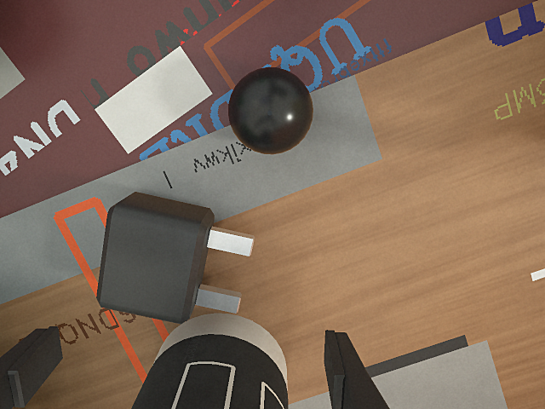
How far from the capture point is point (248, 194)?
0.148 m

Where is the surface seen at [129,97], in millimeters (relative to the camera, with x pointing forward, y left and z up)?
(142, 50, 37)

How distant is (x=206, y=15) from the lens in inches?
5.33

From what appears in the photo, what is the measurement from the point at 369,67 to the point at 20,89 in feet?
0.394

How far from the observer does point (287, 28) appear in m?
0.136

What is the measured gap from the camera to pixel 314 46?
0.450 ft

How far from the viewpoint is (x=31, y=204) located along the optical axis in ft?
0.499

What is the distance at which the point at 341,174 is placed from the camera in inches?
5.76

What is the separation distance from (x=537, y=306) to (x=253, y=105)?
13.3 cm

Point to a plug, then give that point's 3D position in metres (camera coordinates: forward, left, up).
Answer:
(163, 258), at (0.129, 0.034, -0.017)

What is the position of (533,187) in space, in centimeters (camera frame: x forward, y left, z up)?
(14.6, -9.3, 0.6)

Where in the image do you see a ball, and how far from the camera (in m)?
(270,111), 0.115 m

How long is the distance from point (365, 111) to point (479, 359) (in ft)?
0.356

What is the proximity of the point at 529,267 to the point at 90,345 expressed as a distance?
0.172 m

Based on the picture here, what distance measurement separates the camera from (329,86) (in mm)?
139

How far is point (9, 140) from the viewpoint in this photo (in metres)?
0.146
